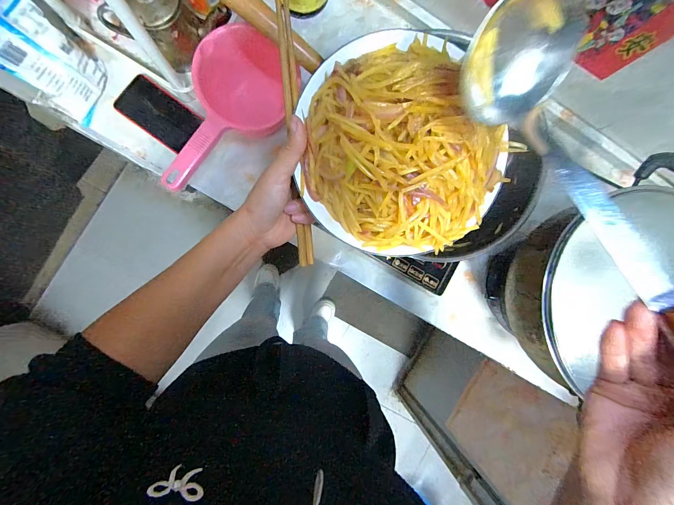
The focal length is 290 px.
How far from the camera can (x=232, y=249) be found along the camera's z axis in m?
0.271

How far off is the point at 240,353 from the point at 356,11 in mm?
627

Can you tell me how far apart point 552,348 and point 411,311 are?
0.241m

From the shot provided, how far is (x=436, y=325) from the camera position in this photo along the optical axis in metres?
0.579

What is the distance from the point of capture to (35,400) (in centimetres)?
22.7

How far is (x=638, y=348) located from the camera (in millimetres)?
174

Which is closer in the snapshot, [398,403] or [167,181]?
[167,181]

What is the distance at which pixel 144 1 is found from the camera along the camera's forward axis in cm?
40.1

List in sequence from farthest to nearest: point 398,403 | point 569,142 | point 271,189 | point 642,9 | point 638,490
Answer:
point 398,403 → point 569,142 → point 642,9 → point 271,189 → point 638,490

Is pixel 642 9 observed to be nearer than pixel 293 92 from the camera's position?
No

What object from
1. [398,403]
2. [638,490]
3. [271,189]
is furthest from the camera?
[398,403]

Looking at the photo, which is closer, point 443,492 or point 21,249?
point 443,492

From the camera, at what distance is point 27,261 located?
1485mm

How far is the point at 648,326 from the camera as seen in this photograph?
166 mm

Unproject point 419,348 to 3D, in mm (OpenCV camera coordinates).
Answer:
(368, 429, 1312)

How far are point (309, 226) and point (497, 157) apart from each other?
0.619 ft

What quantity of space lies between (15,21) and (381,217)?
1.854 feet

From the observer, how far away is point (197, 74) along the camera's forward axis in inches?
17.22

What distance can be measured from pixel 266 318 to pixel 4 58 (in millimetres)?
810

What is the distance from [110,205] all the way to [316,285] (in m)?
0.882

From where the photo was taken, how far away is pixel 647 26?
39.7 cm

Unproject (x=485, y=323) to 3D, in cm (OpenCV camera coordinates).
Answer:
(30.1, 14.4, 59.4)

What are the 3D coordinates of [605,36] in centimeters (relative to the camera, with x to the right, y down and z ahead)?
(39.1, -31.5, 42.8)
